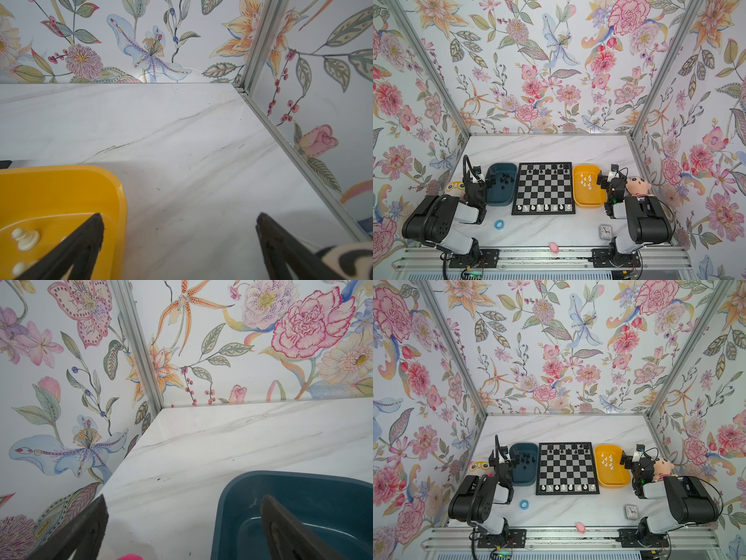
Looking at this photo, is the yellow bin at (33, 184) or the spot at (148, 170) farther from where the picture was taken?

spot at (148, 170)

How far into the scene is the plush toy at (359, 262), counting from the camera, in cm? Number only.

10.8

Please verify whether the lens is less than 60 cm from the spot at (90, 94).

Yes

